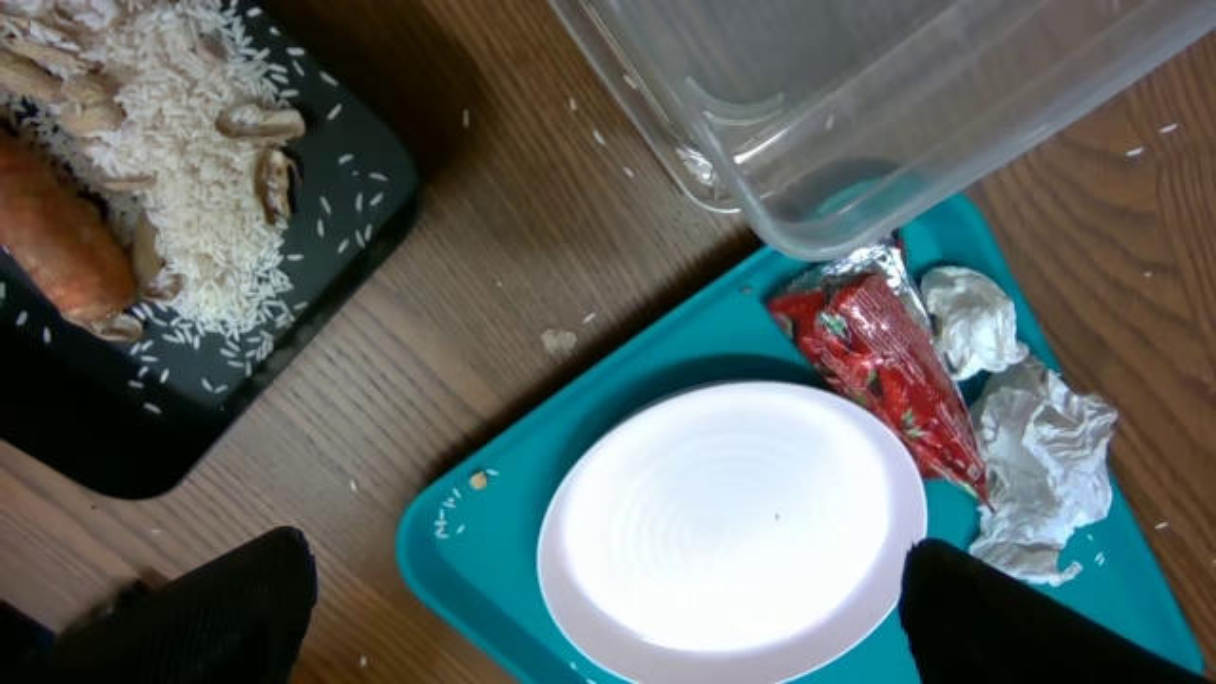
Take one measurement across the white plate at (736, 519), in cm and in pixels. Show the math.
Real size ~ 18.4 cm
Edges: (542, 532), (924, 532)
Size in pixels = 924 - 542 = 382 px
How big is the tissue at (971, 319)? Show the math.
Real size ~ 4.7 cm
Edges: (955, 267), (988, 370)
Size in pixels = sqrt((988 - 955)**2 + (370 - 267)**2) = 108 px
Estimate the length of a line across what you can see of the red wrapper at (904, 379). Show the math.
Real size ~ 3.4 cm
Edges: (869, 408), (936, 355)
Size in pixels = sqrt((936 - 869)**2 + (408 - 355)**2) = 85 px
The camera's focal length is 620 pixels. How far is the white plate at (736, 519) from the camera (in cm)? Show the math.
Distance from the camera = focal length * real size / size in pixels = 620 * 18.4 / 382 = 29.9 cm
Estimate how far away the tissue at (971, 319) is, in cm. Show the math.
Distance from the camera = focal length * real size / size in pixels = 620 * 4.7 / 108 = 27.0 cm
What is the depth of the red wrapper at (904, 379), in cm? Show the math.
Distance from the camera = focal length * real size / size in pixels = 620 * 3.4 / 85 = 24.8 cm
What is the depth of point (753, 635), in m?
0.333
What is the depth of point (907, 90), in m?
0.239
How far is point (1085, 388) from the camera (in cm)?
30.1
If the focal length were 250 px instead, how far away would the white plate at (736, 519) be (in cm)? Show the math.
Distance from the camera = focal length * real size / size in pixels = 250 * 18.4 / 382 = 12.0 cm
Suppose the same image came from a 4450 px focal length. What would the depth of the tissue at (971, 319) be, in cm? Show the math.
Distance from the camera = focal length * real size / size in pixels = 4450 * 4.7 / 108 = 193.7 cm
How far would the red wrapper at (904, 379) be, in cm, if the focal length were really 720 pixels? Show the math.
Distance from the camera = focal length * real size / size in pixels = 720 * 3.4 / 85 = 28.8 cm
